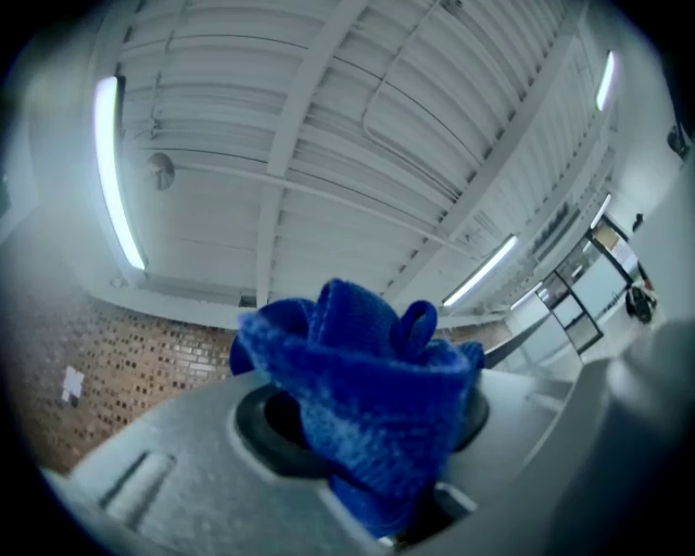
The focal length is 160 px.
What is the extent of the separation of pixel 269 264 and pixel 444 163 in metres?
1.480

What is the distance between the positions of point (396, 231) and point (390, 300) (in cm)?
92.6

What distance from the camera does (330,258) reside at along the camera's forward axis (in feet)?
4.820

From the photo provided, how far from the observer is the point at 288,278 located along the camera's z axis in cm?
154.2

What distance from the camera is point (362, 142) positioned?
31.47 inches

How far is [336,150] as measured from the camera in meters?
0.811

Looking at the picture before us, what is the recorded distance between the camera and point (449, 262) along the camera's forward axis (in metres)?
1.874

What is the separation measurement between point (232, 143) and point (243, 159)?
11.0cm

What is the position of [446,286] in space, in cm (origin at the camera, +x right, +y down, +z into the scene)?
(145.1, 13.9, 236.5)

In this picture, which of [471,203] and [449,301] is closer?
[471,203]

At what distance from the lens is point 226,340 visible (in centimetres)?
115.9

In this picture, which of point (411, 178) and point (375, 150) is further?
point (411, 178)

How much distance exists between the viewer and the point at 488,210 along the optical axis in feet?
4.328

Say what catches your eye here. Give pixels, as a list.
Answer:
- blue cloth [358, 379]

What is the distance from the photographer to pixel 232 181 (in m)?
0.779

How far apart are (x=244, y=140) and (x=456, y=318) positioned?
12.476 feet

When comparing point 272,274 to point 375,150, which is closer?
point 375,150

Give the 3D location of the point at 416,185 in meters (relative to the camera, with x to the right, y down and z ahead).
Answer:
(0.457, -0.674, 1.066)
